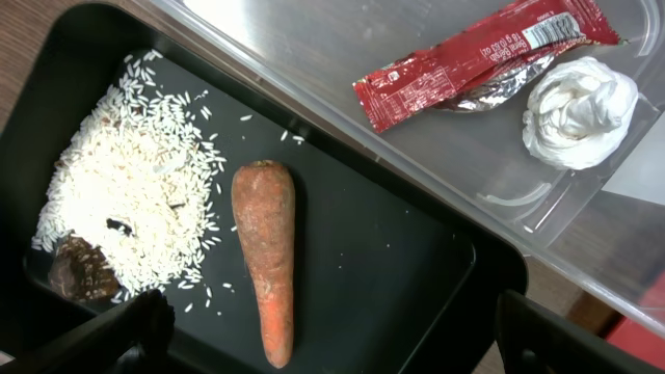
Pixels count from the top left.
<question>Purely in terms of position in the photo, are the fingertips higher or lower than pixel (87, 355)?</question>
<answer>higher</answer>
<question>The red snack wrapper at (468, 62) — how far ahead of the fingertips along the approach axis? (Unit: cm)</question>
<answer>11.5 centimeters</answer>
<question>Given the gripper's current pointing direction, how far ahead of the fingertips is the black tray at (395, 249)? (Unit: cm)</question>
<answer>10.4 centimeters</answer>
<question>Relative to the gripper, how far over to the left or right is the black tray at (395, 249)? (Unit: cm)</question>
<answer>right: 4.0 centimeters</answer>
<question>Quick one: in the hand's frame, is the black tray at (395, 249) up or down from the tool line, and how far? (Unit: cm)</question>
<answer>down: 5.6 centimeters</answer>
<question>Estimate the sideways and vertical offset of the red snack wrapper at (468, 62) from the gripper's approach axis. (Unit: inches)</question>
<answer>right: 2.8 inches, up: 2.1 inches</answer>
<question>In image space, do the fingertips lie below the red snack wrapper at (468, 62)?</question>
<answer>yes</answer>
